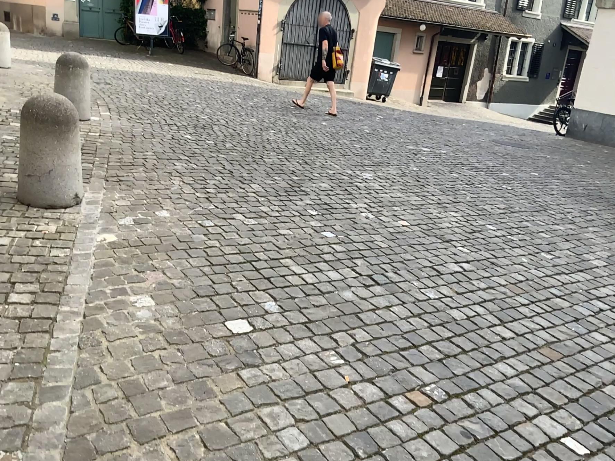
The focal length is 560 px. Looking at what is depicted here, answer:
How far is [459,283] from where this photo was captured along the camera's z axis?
3450 mm

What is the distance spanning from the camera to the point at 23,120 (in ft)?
11.1

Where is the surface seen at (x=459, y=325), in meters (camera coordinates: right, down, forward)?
(0.79, 0.50, 2.92)

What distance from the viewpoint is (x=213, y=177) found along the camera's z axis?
476cm

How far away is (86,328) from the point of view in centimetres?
229

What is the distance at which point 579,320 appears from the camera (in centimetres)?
326

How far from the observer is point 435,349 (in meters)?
2.64

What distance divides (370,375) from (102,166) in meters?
3.19

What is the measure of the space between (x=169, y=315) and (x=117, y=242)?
2.89 ft

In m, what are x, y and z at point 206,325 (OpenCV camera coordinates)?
(-0.45, 0.42, 2.46)

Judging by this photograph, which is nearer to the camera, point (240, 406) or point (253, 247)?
point (240, 406)

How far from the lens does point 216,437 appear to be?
1812 millimetres

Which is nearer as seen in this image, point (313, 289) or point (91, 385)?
point (91, 385)

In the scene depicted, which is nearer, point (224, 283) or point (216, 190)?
point (224, 283)

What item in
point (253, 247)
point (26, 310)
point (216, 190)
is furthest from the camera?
point (216, 190)

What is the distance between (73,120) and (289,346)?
2105 mm

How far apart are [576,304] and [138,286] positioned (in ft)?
8.59

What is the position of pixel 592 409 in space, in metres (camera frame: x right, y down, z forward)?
(1.22, 0.76, 2.41)

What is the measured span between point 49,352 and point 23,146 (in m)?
1.78

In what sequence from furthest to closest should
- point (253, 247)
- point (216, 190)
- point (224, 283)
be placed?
1. point (216, 190)
2. point (253, 247)
3. point (224, 283)

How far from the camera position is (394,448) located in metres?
1.93

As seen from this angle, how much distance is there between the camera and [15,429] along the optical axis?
172 cm

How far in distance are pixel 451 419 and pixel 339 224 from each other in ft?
7.14
